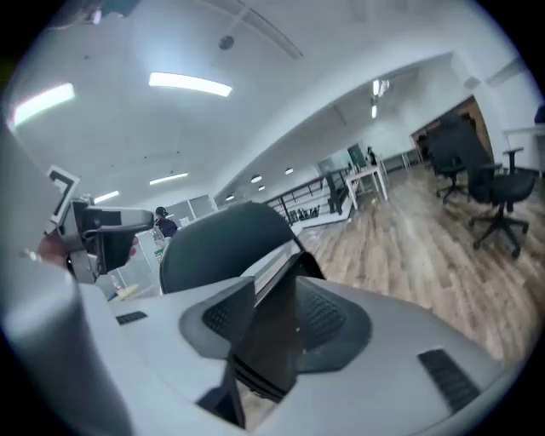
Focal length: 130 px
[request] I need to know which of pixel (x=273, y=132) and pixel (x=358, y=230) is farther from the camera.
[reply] Pixel (x=273, y=132).
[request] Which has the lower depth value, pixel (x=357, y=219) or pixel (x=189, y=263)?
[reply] Pixel (x=189, y=263).
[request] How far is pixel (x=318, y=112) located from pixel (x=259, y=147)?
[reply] 1.68 m.
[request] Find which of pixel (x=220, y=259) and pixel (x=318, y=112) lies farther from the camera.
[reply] Pixel (x=318, y=112).
